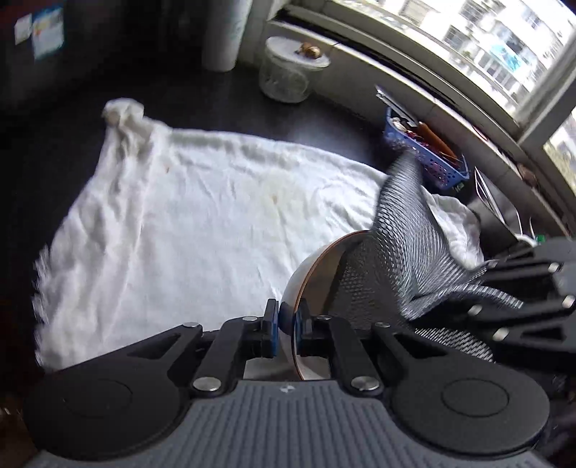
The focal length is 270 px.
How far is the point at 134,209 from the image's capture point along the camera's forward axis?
218mm

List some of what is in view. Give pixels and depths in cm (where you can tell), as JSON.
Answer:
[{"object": "white roll", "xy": [222, 31], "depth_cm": 34.0}, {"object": "white towel", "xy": [187, 208], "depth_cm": 24.6}, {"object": "lidded clear jar", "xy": [288, 72]}, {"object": "cloth", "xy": [400, 230]}]

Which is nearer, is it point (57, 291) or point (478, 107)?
point (57, 291)

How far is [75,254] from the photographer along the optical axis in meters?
0.18

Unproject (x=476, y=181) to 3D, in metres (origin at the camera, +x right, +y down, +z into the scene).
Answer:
(0.315, -0.097, 0.356)

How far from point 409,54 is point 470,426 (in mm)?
575

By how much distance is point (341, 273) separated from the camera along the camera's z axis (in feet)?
0.58

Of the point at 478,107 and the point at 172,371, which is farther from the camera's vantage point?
the point at 478,107

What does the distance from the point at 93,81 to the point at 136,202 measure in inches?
11.50

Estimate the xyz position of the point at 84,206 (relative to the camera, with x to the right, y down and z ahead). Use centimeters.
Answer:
(-19.3, -3.2, 20.2)

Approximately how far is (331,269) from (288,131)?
0.822ft

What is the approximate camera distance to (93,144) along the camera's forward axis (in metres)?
0.25

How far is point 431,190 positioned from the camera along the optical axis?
1.284 feet

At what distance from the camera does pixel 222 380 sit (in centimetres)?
6.1

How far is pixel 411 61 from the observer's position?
1.236 ft

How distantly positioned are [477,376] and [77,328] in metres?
0.24

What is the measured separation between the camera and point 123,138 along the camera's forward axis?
0.25 meters

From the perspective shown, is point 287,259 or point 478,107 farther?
point 478,107
